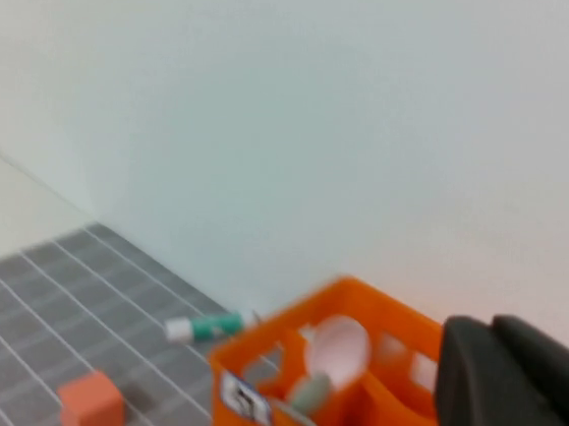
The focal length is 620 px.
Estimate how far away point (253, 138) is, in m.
0.537
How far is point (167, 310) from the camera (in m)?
0.630
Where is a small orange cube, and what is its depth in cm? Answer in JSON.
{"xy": [93, 401], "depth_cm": 46.9}
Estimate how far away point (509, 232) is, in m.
0.395
